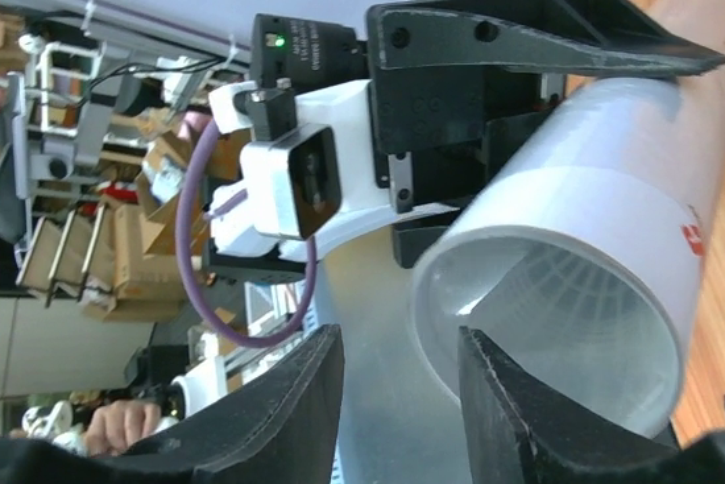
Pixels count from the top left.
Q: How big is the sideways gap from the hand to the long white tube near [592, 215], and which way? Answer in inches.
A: right by 1.8 in
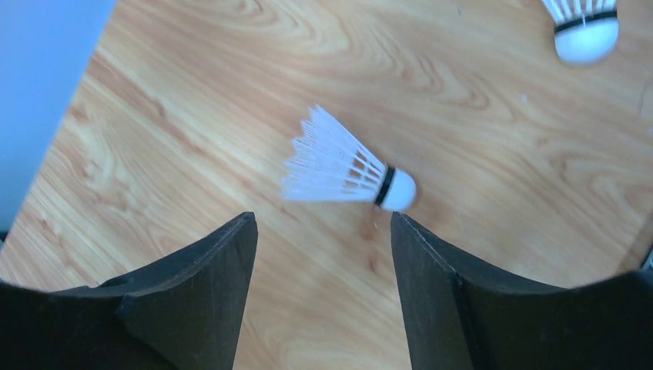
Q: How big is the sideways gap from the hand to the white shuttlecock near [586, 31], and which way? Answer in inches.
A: right by 5.6 in
